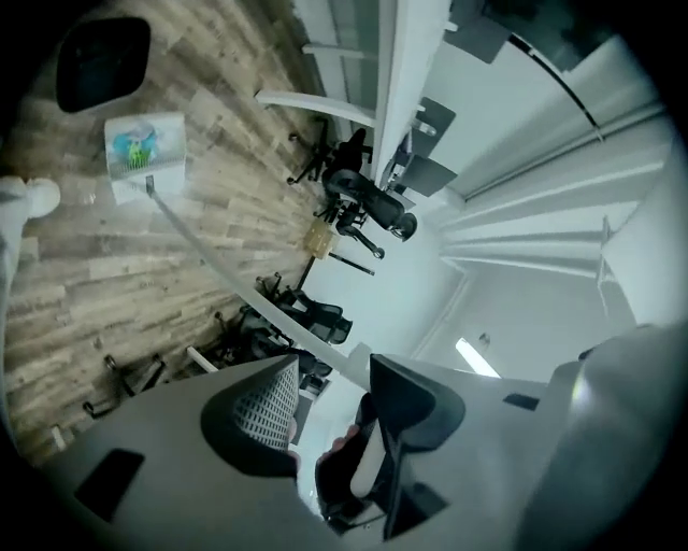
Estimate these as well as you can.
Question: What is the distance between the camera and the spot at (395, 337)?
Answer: 313.3 centimetres.

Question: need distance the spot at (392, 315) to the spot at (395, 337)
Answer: Estimated: 49.1 centimetres.

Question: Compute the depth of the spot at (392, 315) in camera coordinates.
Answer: 307.4 centimetres.

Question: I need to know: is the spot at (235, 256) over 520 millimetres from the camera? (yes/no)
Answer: Yes.

